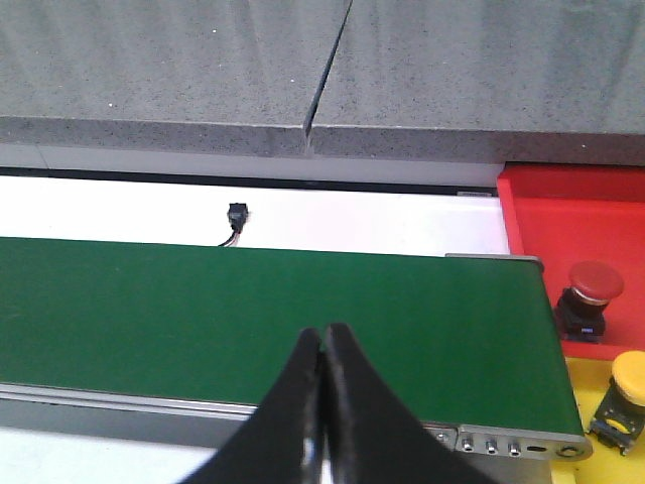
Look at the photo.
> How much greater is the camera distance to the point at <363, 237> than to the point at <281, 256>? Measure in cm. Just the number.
11
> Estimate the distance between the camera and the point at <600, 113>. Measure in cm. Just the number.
53
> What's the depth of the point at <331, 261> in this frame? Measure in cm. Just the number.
43
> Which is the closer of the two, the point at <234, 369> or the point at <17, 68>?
point at <234, 369>
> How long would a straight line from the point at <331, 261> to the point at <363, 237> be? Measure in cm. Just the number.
13
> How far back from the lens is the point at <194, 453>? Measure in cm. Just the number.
38
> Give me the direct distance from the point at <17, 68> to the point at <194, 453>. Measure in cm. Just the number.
62
